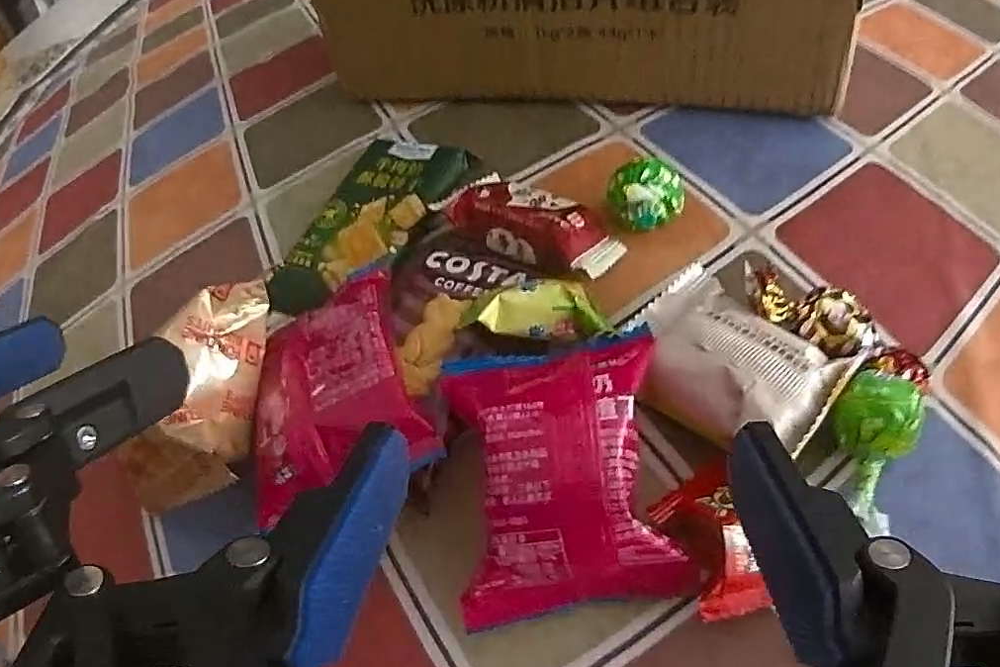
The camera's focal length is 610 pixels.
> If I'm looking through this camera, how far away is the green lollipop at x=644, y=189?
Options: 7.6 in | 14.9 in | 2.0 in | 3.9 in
7.6 in
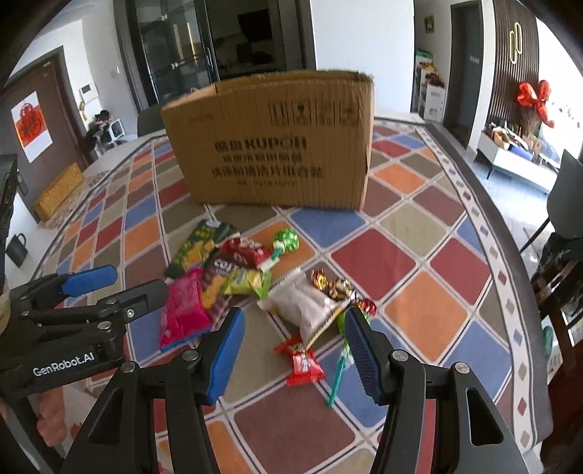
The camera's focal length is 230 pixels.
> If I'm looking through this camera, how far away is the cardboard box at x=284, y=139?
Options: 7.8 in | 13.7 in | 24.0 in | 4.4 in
7.8 in
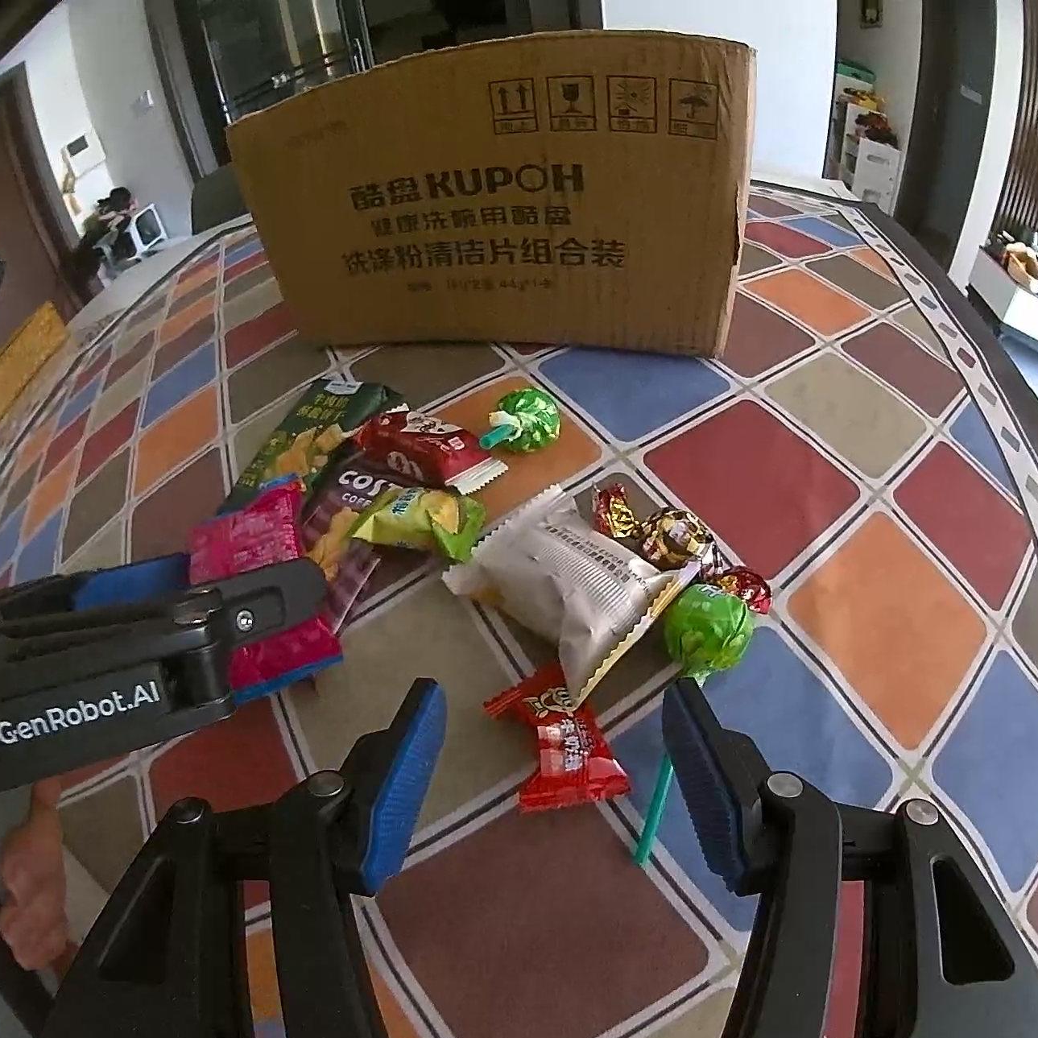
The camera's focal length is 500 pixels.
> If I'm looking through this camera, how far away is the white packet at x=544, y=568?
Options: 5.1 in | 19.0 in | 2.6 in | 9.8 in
5.1 in
